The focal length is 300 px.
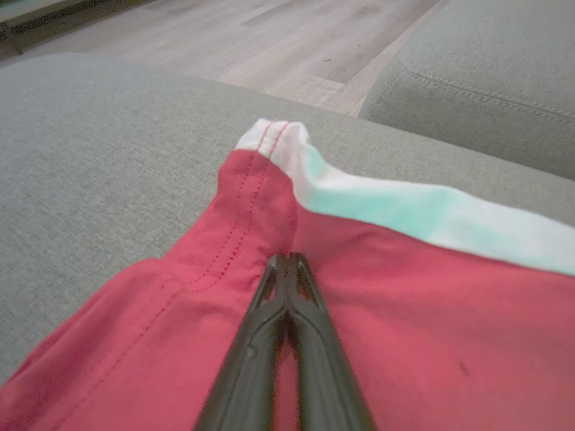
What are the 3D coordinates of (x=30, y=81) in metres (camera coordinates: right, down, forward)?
(-0.258, -0.136, 0.294)

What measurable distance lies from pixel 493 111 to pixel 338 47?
1.101 metres

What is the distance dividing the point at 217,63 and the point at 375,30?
73.5 centimetres

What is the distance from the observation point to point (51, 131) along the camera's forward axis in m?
0.210

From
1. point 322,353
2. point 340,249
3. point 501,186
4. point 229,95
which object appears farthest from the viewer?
point 229,95

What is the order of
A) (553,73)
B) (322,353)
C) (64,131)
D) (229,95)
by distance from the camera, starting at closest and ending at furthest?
(322,353) → (64,131) → (229,95) → (553,73)

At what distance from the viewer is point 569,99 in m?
0.297

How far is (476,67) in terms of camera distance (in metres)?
0.338

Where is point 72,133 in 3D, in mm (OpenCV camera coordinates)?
(-150, -57, 205)

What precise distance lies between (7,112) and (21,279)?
201mm

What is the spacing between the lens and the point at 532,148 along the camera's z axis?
1.018 ft

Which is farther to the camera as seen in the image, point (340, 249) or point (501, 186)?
point (501, 186)

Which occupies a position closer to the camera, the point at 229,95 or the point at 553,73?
the point at 229,95

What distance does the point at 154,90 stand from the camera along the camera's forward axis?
261 mm

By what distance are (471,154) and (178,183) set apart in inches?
7.21

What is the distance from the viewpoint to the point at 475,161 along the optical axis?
0.619 ft

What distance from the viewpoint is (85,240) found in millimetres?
135

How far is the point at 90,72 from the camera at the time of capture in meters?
0.302

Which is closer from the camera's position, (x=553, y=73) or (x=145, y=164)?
(x=145, y=164)

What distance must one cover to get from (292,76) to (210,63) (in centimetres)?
35.7

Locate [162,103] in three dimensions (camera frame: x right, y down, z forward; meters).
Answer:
(-0.100, -0.089, 0.240)

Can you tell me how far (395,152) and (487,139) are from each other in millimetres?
207

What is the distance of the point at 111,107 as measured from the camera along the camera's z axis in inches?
9.25
